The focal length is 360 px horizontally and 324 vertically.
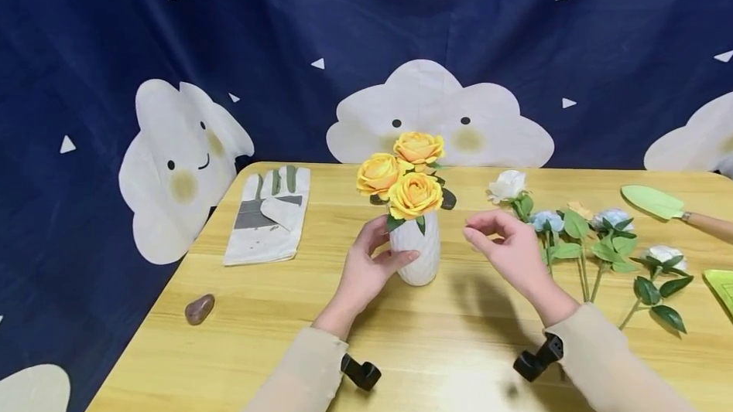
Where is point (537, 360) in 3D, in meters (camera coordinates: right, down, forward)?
(0.185, 0.185, 0.393)

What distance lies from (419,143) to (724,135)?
1.998ft

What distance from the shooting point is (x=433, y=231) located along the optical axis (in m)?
0.48

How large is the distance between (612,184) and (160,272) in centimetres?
81.8

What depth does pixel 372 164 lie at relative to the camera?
0.39m

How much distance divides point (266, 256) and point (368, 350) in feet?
0.84

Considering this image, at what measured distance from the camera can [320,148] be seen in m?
0.78

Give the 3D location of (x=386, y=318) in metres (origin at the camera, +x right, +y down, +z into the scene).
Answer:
(0.031, 0.184, 0.551)

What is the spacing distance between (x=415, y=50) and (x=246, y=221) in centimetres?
46.1

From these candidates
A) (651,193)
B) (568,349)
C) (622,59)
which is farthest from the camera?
(651,193)

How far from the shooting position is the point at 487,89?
612mm

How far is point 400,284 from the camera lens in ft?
1.93

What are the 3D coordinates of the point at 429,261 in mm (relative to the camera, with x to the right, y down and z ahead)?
(91, 88, 518)

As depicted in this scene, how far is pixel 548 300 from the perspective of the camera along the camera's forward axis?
38.5cm

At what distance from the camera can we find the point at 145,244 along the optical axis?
58.4cm

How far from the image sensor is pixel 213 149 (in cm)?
76.1

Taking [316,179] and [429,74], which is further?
[316,179]

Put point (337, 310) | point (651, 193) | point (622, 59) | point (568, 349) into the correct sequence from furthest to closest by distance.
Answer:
point (651, 193) > point (622, 59) > point (337, 310) > point (568, 349)

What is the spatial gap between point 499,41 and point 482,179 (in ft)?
0.96

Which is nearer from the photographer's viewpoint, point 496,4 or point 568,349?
point 568,349

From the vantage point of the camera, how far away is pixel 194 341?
0.56 m

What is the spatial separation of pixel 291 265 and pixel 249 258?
0.271 ft

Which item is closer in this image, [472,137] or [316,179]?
[472,137]
